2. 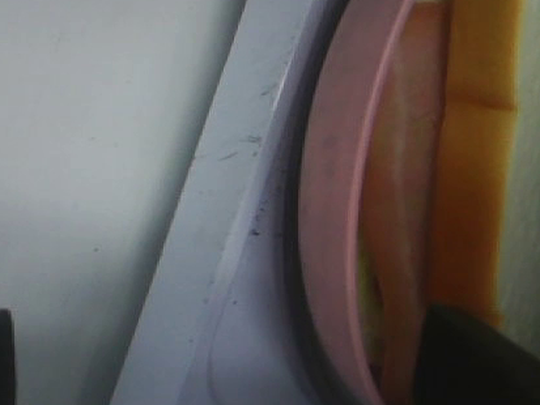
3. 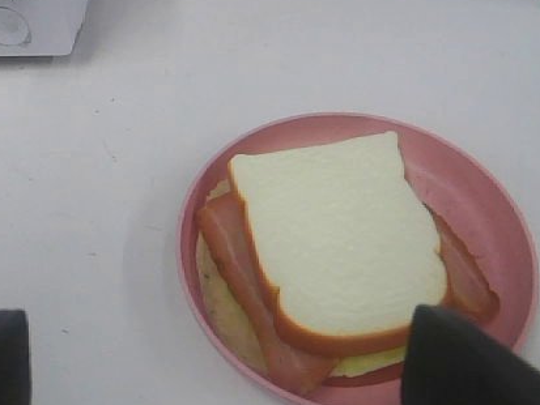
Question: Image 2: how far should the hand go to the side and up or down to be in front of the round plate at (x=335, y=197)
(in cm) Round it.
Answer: right by 3, up by 1

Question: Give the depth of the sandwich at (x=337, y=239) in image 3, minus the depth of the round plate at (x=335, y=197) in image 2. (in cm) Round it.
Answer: 19

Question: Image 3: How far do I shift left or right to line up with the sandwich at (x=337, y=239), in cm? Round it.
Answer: right by 7

